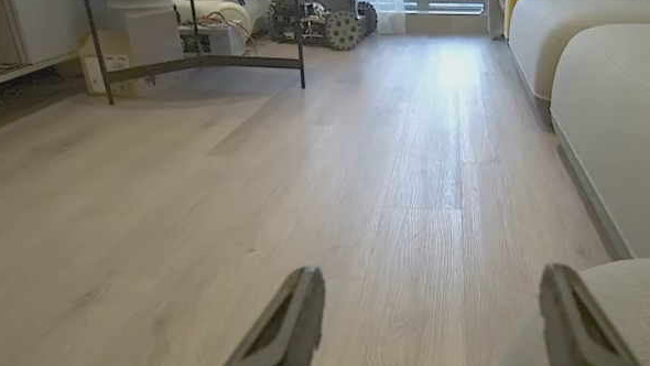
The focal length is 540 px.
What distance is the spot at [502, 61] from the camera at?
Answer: approximately 8.7ft
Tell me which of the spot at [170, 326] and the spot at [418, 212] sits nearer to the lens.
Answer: the spot at [170, 326]
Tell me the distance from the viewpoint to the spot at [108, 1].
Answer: approximately 7.2ft
